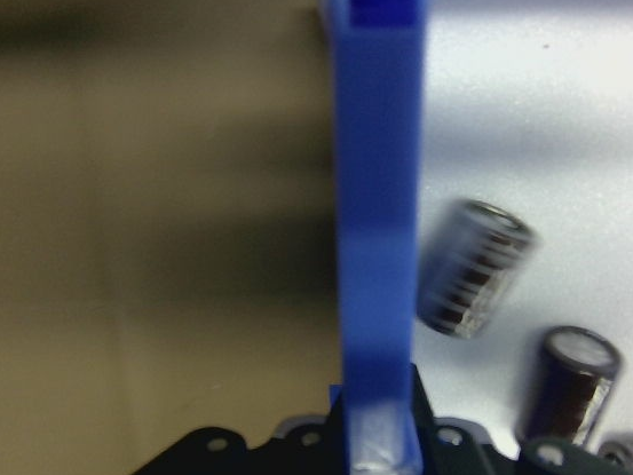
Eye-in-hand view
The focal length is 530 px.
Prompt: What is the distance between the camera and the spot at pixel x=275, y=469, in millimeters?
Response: about 103 mm

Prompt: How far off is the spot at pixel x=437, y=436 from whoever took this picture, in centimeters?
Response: about 11 cm

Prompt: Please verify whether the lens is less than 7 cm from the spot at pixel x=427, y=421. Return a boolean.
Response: false

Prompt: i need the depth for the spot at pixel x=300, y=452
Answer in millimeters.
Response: about 106 mm

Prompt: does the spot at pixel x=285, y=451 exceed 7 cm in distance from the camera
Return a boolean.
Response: true

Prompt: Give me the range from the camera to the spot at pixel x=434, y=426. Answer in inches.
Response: about 5 in

